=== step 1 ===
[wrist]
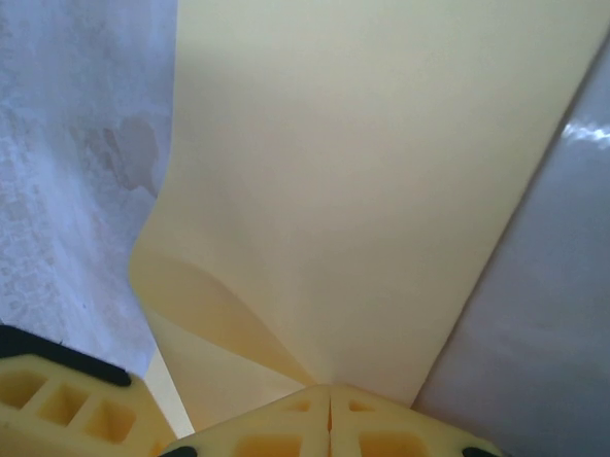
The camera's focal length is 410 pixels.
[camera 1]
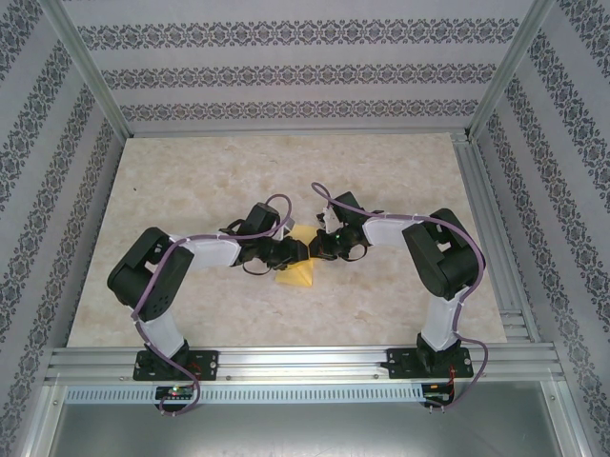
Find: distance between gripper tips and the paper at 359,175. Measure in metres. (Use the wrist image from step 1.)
0.053m.
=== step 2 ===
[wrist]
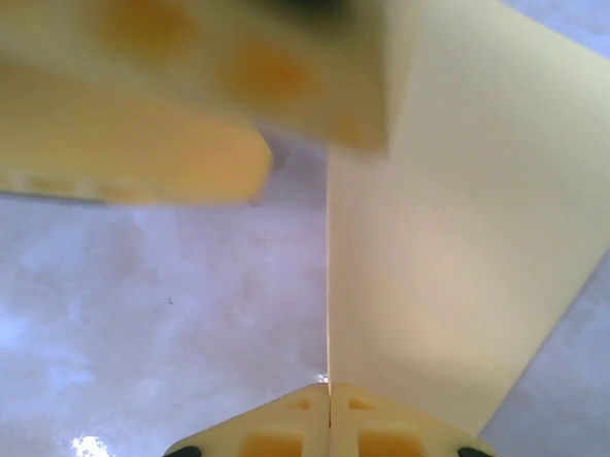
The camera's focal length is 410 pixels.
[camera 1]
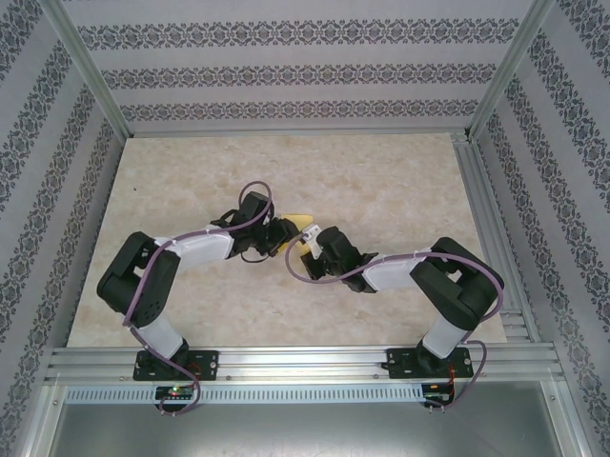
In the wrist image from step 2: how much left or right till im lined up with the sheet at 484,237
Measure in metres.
0.049m to the right.
